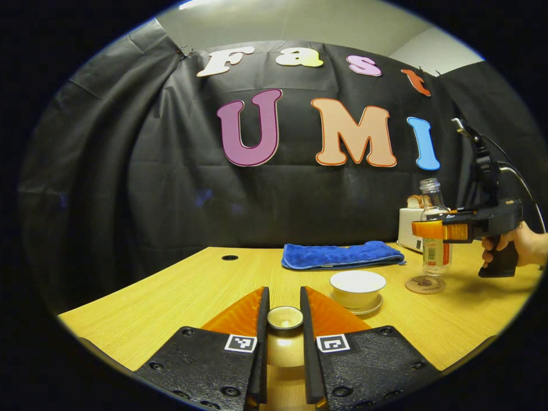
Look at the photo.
Query: Tell me if the wooden table at (177, 297) is farther away than the spot at pixel (285, 185). Write 1 for yes and 0 for no.
Result: 0
Query: Is the separation between the spot at pixel (296, 116) and the camera under 30 cm? Write 1 for yes and 0 for no.
Result: 0
Query: Looking at this photo, what's the depth of the teacup lid at (284, 317)? No need to be exact.
Result: approximately 10 cm
Query: Can you tell me which is farther away, the spot at pixel (202, 283) or the round coaster at (424, 284)?
Result: the spot at pixel (202, 283)
Query: distance from camera to the uncovered white teacup at (358, 287)? No need to be exact.
Result: approximately 21 cm
Query: I want to know how far the spot at pixel (170, 293) is from the camera. No need to be exact.
Result: approximately 27 cm
Query: Now find how far the teacup lid at (284, 317) is from the uncovered white teacup at (358, 287). No need to be exact.
Result: approximately 16 cm
Query: the depth at the spot at pixel (210, 223)? No need to be exact.
Result: approximately 67 cm
